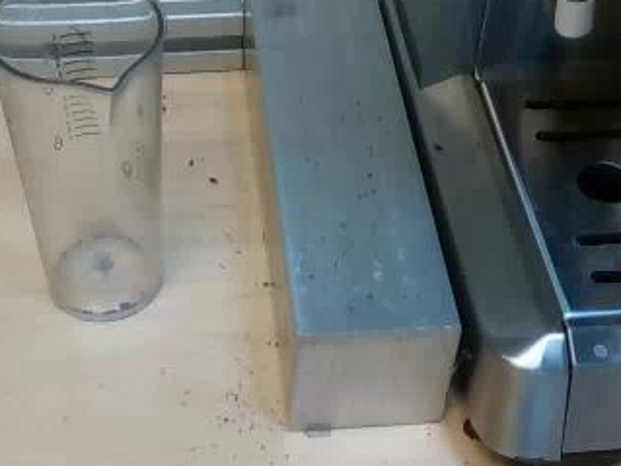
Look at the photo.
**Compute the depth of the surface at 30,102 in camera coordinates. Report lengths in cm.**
32.7

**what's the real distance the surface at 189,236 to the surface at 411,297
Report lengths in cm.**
10.9

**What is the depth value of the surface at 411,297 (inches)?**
14.0

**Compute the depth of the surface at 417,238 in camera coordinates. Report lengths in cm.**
37.2

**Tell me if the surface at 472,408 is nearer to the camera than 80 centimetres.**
Yes.

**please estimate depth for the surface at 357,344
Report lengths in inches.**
13.8

